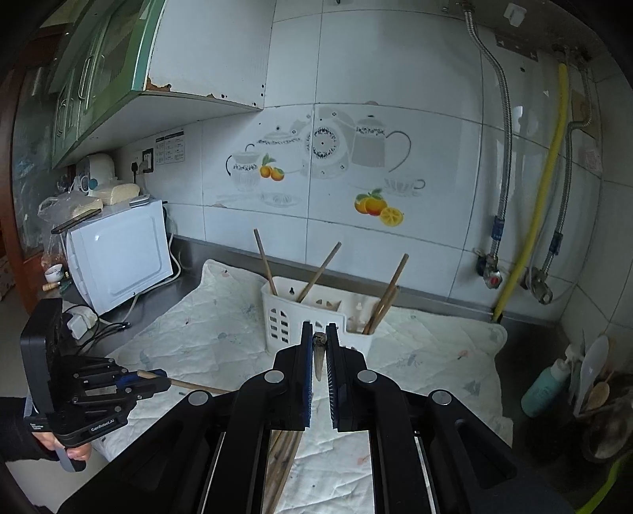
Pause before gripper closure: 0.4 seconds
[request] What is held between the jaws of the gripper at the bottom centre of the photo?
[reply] A thin wooden stick
[request] Find the distance between the quilted cloth at (222, 328) and the camera. (in centimeters)
[reply] 49.6 cm
[request] What distance is there between the quilted cloth at (222, 328) and the spot at (401, 93)? (in centimeters)
[reply] 60.4 cm
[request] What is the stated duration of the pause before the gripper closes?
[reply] The stated pause is 0.4 seconds.
[request] Camera distance of the spot at (520, 214)? (in centimeters)
[reply] 33.2 cm
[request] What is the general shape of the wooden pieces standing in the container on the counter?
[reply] The wooden pieces are long, thin and straight, like rods.
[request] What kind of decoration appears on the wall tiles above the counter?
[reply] The tiles are decorated with pictures of kitchenware and orange fruit.
[request] Give me the depth of the spot at (372, 248). (in centimeters)
[reply] 48.8 cm
